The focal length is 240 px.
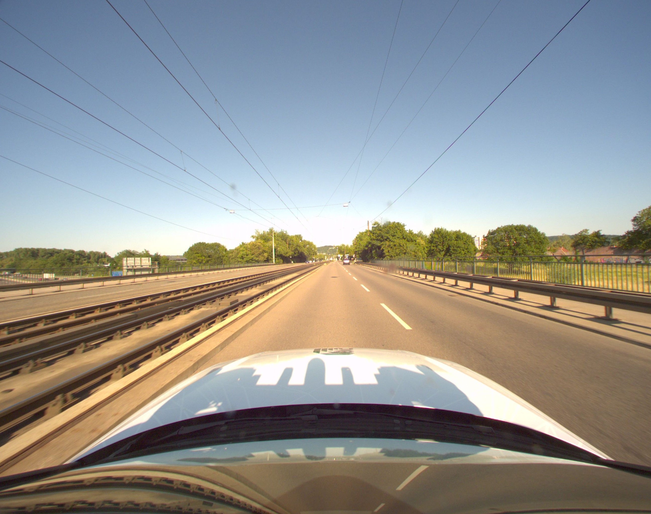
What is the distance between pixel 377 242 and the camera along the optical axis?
59031 millimetres

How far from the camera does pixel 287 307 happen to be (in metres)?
7.78

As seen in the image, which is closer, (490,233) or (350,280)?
(350,280)

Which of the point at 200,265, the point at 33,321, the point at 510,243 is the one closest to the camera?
the point at 33,321

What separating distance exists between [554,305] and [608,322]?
182 centimetres

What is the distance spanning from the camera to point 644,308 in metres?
4.47

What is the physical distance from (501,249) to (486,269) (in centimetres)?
7088

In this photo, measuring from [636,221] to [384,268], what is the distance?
10120cm

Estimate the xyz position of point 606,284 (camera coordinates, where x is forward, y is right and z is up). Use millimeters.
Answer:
(8323, 9450, -969)

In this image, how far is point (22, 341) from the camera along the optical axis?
15.3 feet

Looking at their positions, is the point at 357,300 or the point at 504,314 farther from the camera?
the point at 357,300

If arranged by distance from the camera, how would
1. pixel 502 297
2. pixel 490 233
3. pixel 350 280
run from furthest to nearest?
1. pixel 490 233
2. pixel 350 280
3. pixel 502 297

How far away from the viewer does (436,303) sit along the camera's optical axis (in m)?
8.08

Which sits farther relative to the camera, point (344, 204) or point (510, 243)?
point (510, 243)

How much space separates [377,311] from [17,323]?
29.1ft

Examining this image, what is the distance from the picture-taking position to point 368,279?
1720 centimetres

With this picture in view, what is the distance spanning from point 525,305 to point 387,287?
5.91 metres

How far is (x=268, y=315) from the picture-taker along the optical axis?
6721 mm

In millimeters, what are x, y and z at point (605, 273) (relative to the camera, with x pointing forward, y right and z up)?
(8338, 9447, -607)

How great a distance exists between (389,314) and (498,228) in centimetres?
8401

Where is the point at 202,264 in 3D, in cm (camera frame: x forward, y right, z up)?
(3688, -1929, -136)

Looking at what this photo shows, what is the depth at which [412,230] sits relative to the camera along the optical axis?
57558mm

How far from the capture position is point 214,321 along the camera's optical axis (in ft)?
19.6
